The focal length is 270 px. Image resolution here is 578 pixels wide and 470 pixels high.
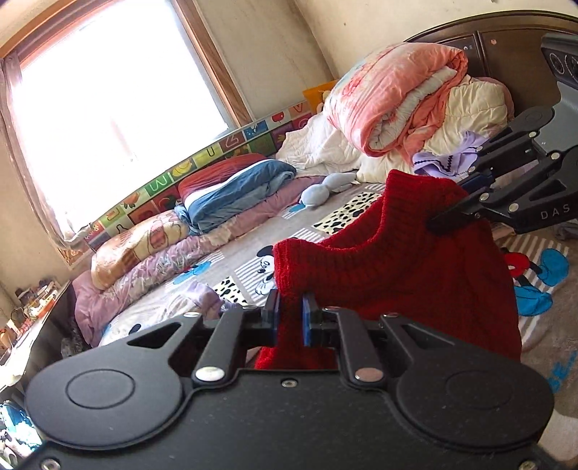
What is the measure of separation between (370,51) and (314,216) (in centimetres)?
115.3

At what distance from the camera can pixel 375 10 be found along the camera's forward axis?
3.498 feet

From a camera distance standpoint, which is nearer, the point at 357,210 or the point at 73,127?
the point at 357,210

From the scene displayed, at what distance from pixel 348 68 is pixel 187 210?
4.560 feet

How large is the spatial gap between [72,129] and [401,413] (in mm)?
1932

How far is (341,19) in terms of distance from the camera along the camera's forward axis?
1301mm

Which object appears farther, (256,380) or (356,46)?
(356,46)

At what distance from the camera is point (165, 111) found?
1.450 m

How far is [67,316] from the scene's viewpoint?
1250mm

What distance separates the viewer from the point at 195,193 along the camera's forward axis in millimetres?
1301

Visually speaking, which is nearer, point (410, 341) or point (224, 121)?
point (410, 341)

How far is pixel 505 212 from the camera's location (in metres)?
0.129

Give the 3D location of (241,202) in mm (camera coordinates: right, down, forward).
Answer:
(-227, -140, 1221)

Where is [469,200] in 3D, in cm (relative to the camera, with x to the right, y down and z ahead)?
(12.5, -2.3, 15.6)

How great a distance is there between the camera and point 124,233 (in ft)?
4.282

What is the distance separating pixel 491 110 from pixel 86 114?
2.067 metres

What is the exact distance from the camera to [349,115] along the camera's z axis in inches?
36.86

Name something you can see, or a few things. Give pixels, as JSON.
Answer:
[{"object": "red sweater", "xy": [397, 267]}]
